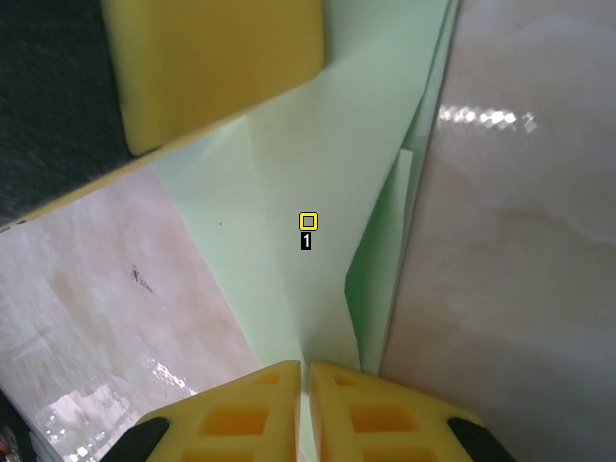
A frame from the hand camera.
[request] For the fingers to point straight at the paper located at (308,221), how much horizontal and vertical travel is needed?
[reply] I'd say 0.1 cm left and 4.0 cm up.
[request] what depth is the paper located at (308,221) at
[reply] About 7.9 cm from the camera.
